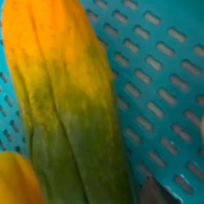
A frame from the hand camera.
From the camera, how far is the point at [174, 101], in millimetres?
133 mm.

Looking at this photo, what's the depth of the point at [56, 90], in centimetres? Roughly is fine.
10 cm.

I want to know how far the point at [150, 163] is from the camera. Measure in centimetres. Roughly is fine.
14 cm.

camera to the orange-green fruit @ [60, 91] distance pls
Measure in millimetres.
101 mm.

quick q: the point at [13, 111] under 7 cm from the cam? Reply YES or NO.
NO.

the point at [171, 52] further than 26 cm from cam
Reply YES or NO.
NO.

